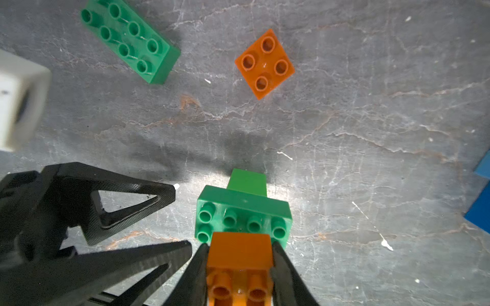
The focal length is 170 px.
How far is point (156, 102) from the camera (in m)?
0.16
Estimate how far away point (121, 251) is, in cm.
9.1
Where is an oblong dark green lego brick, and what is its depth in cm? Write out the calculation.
Location: (240, 212)
Endpoints: (196, 213), (292, 219)
Apparent span = √((292 − 196)² + (219 − 213)²) = 96 px
True span ≈ 6.3 cm
Distance = focal length × true span / apparent span = 170 × 6.3 / 96 = 11.2 cm
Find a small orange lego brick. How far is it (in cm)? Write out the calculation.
Location: (264, 65)
Endpoints: (244, 77), (284, 51)
Apparent span = √((284 − 244)² + (77 − 51)²) = 48 px
True span ≈ 3.2 cm
Distance = focal length × true span / apparent span = 170 × 3.2 / 48 = 11.3 cm
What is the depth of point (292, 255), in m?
0.19
